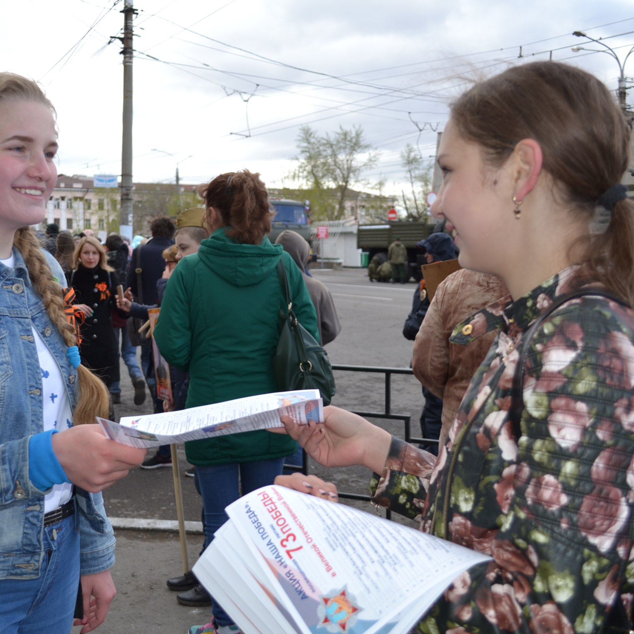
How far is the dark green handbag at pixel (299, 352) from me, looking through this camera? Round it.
About 104 in from the camera.
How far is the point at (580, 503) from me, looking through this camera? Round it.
About 50 in from the camera.
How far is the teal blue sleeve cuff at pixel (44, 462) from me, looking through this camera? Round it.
About 61 in from the camera.
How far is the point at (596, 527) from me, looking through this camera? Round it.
About 50 in from the camera.
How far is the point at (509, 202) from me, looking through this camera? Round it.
About 56 in from the camera.
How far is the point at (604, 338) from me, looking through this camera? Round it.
About 51 in from the camera.
